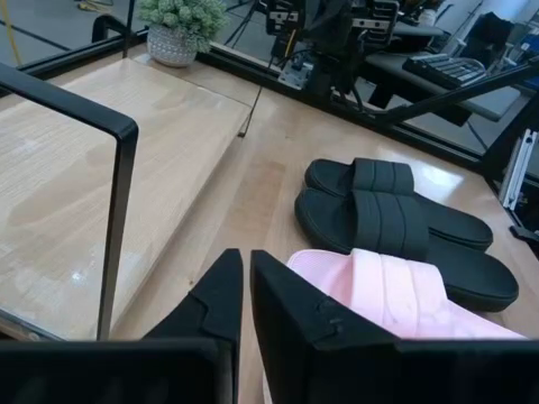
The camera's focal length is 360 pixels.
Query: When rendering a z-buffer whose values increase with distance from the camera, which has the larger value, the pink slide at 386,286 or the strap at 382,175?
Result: The strap.
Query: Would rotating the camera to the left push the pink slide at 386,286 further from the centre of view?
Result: Yes.
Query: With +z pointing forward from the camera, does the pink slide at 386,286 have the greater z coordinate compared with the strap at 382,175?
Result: No.
